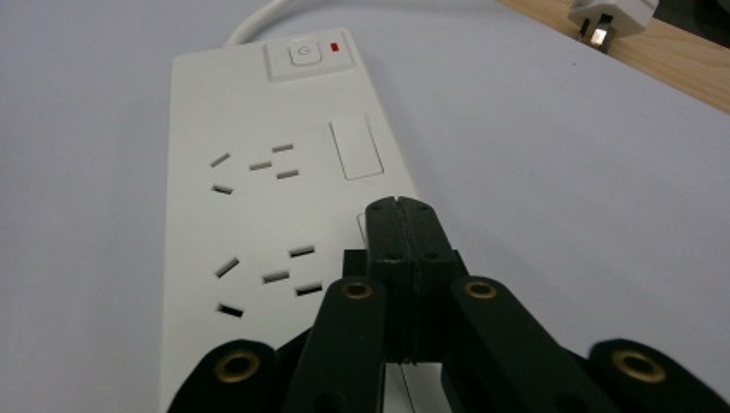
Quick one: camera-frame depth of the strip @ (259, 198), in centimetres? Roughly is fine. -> Around 13 centimetres.
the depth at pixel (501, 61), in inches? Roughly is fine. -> Around 8 inches.
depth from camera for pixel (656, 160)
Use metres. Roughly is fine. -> Around 0.16 metres.
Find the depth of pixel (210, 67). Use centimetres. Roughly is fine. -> Around 17 centimetres.
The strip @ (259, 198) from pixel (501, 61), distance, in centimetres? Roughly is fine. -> Around 15 centimetres.
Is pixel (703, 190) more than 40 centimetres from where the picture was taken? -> No.
